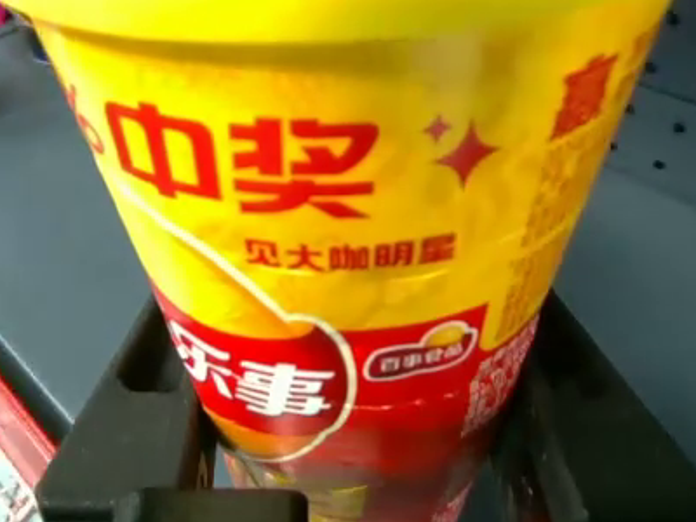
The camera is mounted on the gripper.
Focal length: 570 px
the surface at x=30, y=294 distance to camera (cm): 26.7
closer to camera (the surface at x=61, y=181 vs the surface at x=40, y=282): surface at x=40, y=282
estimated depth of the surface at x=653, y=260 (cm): 29.4
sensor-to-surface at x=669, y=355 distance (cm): 26.0
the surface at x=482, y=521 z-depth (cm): 20.6
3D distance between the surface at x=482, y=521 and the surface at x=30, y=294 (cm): 22.3
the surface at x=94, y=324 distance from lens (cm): 25.9
